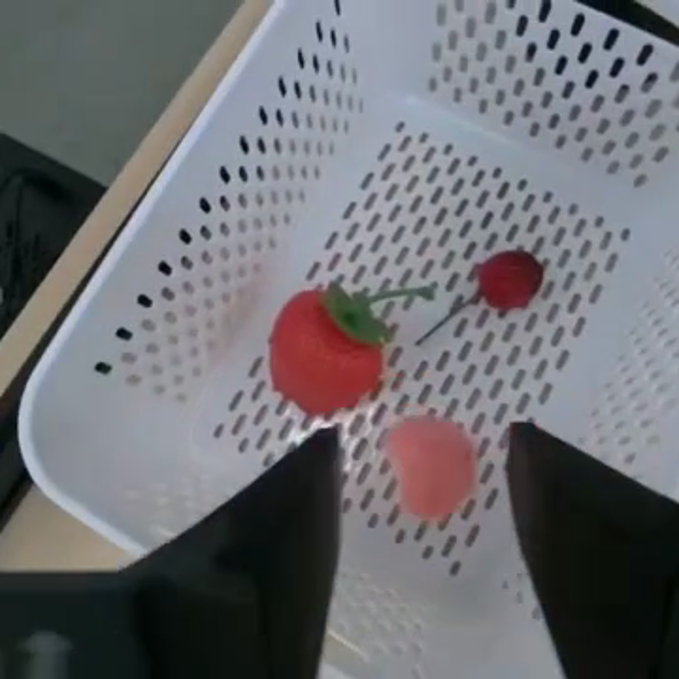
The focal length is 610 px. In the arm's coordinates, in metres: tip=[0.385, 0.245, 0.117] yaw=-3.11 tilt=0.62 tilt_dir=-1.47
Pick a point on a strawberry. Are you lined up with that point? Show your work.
Strawberry: pixel (327, 353)
Where the gripper would land if lowered straight down: (412, 483)
Gap right in the image: about -0.027 m
Gap up in the image: about 0.040 m
Image right, in the arm's axes = (cos(yaw), sin(yaw)) = (cos(-3.11), sin(-3.11)) = (-1.000, -0.032)
Image up, in the arm's axes = (-sin(yaw), cos(yaw)) = (0.032, -1.000)
Move = gap right * image right + gap up * image up = -0.027 * (-1.000, -0.032) + 0.040 * (0.032, -1.000) = (0.028, -0.039) m
Goal = tip + move = (0.385, 0.245) + (0.028, -0.039) = (0.413, 0.206) m
Distance to move = sqrt(0.028^2 + (-0.039)^2) = 0.048 m
Lined up (within 0.02 m)? 0.048 >= 0.02, so no
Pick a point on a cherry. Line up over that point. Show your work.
Cherry: pixel (512, 280)
Where the gripper would land if lowered straight down: (412, 483)
Gap right in the image: about 0.038 m
Gap up in the image: about 0.072 m
Image right, in the arm's axes = (cos(yaw), sin(yaw)) = (cos(-3.11), sin(-3.11)) = (-1.000, -0.032)
Image up, in the arm's axes = (-sin(yaw), cos(yaw)) = (0.032, -1.000)
Move = gap right * image right + gap up * image up = 0.038 * (-1.000, -0.032) + 0.072 * (0.032, -1.000) = (-0.036, -0.073) m
Goal = tip + move = (0.385, 0.245) + (-0.036, -0.073) = (0.349, 0.172) m
Distance to move = sqrt((-0.036)^2 + (-0.073)^2) = 0.081 m
Lined up already (within 0.02 m)? 0.081 >= 0.02, so no
